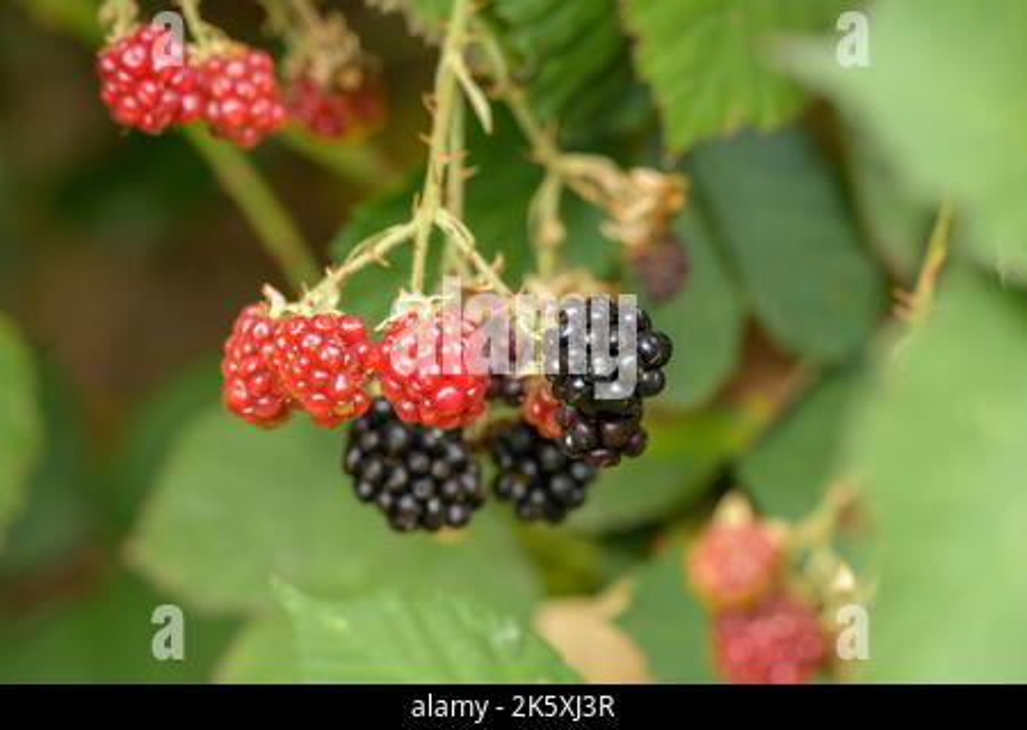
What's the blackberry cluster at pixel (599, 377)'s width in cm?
1.4cm

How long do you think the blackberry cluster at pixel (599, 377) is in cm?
1.9cm

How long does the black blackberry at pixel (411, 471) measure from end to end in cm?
1.9cm

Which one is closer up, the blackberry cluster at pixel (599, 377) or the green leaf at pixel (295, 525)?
the blackberry cluster

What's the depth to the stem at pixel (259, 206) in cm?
41.2cm

